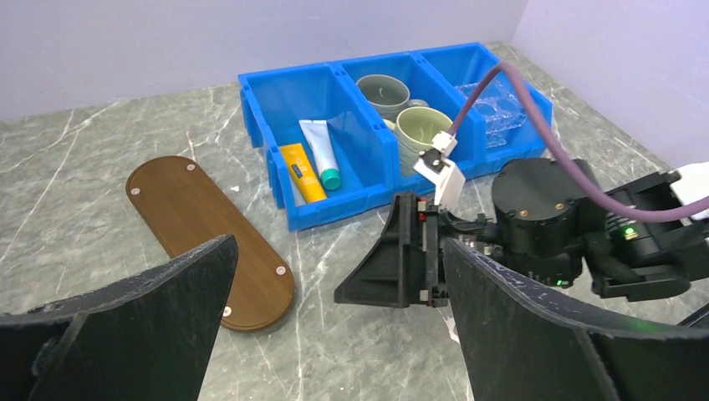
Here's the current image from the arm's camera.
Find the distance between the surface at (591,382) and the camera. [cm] about 5.8 cm
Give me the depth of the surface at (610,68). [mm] about 760 mm
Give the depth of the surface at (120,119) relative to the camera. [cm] about 60.8 cm
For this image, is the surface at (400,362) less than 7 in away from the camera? no
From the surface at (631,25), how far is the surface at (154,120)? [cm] about 92.0 cm
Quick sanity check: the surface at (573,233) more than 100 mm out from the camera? yes
